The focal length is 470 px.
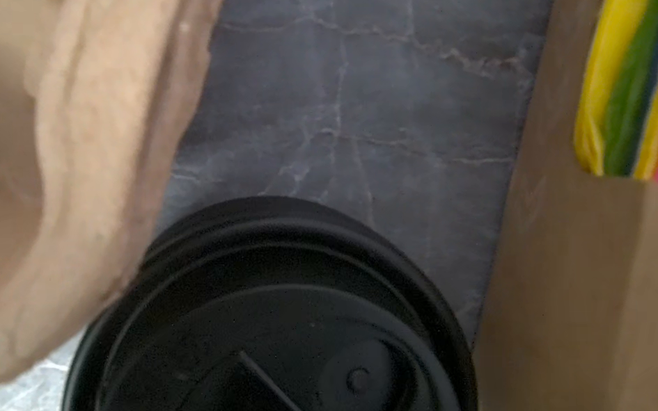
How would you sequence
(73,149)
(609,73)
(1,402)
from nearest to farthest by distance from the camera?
1. (73,149)
2. (609,73)
3. (1,402)

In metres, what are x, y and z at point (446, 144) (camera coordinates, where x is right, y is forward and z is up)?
(0.028, 0.122, 0.014)

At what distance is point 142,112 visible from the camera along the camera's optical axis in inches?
2.12

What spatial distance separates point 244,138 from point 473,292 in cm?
7.0

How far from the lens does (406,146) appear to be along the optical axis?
121 millimetres

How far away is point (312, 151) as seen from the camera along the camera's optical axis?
11.8 cm

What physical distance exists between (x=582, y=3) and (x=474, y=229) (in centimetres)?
5.0

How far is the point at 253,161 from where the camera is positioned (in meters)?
0.116

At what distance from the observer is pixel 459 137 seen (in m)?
0.122

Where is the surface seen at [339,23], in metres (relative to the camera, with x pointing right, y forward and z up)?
(0.002, 0.115, 0.040)

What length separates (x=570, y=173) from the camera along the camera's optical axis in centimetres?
9.9

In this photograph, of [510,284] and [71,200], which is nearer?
[71,200]

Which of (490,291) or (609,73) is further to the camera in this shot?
(490,291)

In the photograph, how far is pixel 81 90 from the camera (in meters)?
0.055

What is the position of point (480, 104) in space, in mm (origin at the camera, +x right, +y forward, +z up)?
(36, 122, 23)

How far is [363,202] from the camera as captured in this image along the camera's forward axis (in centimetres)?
12.1

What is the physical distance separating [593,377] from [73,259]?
8.3 cm

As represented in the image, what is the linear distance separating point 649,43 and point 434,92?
0.043m

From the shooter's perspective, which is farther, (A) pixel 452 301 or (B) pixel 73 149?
(A) pixel 452 301

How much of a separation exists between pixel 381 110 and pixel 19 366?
9.2cm

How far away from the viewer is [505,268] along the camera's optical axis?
4.70 inches

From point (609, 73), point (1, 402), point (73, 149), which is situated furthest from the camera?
point (1, 402)

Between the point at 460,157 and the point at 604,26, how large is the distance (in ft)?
0.128
